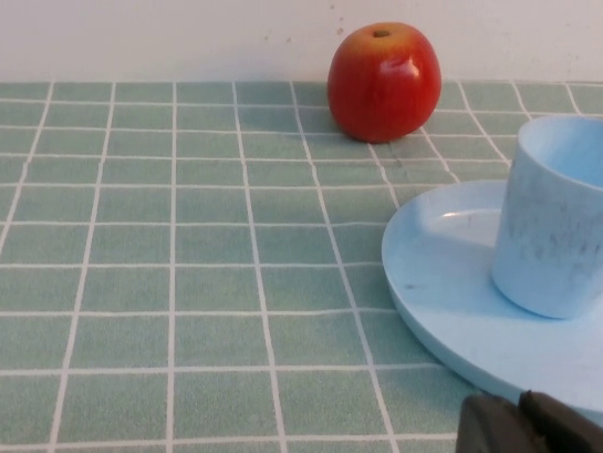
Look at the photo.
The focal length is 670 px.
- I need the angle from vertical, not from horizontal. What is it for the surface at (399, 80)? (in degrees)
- 18°
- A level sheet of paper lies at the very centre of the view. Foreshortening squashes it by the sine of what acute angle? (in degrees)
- 34°
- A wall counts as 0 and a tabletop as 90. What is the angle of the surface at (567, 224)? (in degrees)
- 10°
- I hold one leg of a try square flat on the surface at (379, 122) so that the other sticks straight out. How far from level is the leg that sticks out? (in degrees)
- 14°
